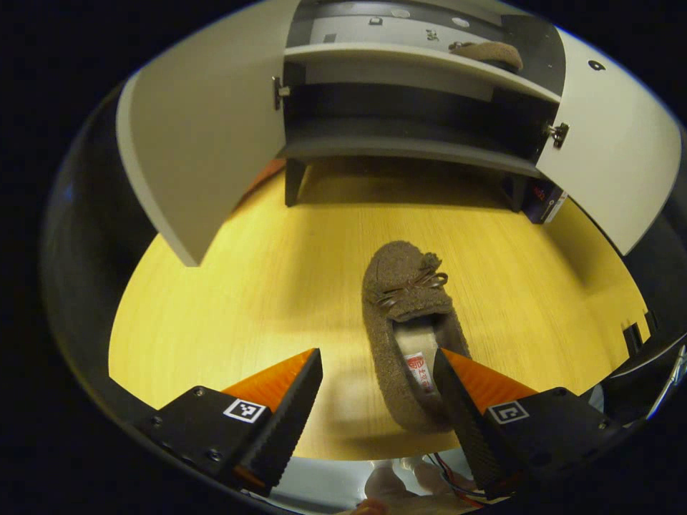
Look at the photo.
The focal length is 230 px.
### the depth at the point at (485,159)?
Options: 137 mm | 288 mm | 199 mm
288 mm

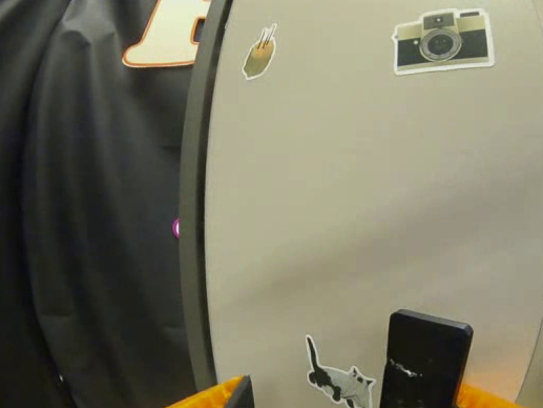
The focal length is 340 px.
### the depth at the point at (98,144)?
Options: 1179 mm | 555 mm
555 mm

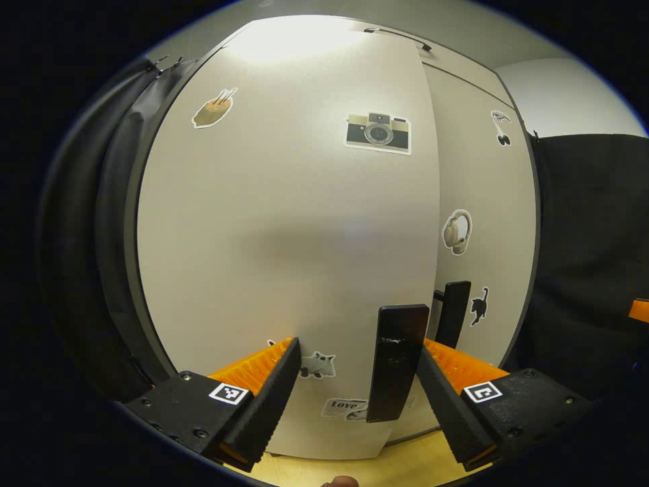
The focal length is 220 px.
### the depth at the point at (360,339)?
Options: 204 mm | 138 mm
138 mm

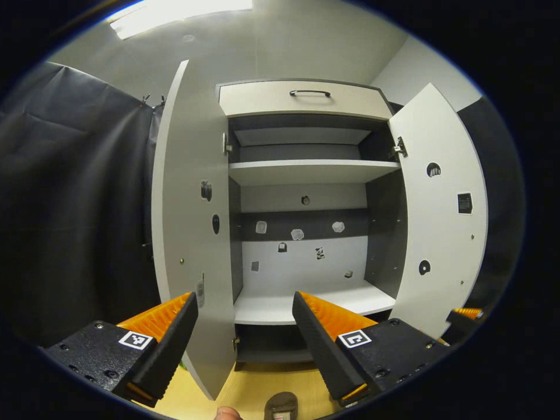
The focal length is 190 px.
### the depth at the point at (248,261)?
Options: 299 mm | 652 mm | 963 mm | 442 mm
652 mm

